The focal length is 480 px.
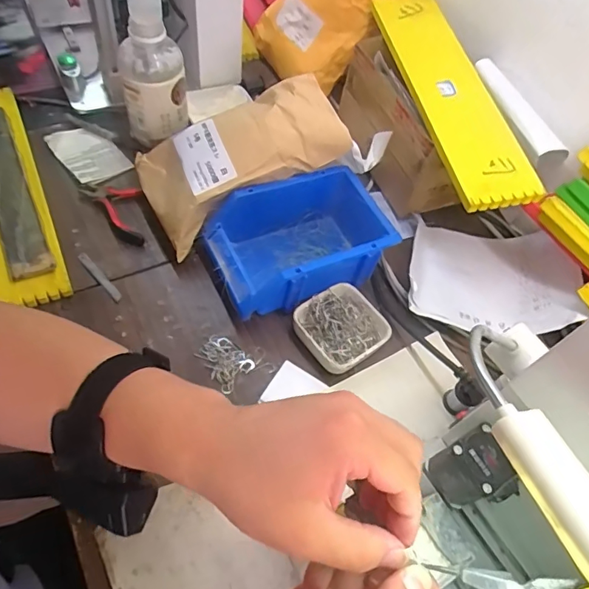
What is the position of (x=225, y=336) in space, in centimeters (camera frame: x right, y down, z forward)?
(-7.1, 4.3, 49.5)

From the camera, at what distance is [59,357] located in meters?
0.334

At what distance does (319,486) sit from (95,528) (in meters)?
0.238

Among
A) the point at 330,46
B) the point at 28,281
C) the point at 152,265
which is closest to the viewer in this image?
the point at 28,281

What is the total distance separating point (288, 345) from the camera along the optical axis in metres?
0.500

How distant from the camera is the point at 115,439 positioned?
0.291 metres

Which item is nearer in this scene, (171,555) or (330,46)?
(171,555)

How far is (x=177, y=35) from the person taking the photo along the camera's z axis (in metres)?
0.671

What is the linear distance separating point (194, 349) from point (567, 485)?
36.1 cm

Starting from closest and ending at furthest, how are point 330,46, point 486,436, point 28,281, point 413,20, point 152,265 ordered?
point 486,436, point 28,281, point 152,265, point 413,20, point 330,46

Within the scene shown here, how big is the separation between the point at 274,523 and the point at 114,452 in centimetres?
11.4

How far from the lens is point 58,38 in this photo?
726 millimetres

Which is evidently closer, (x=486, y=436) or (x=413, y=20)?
(x=486, y=436)

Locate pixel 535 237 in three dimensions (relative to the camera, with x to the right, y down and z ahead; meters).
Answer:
(0.293, -0.070, 0.580)

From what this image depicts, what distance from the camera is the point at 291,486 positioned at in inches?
9.67

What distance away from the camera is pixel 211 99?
2.293ft

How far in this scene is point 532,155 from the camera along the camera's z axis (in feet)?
1.666

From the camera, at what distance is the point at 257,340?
0.498m

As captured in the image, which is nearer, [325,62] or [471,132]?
[471,132]

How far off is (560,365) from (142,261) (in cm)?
43.0

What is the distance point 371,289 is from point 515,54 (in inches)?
13.03

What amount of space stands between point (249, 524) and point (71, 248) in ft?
1.292

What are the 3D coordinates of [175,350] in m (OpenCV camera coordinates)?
(-0.119, 0.056, 0.478)
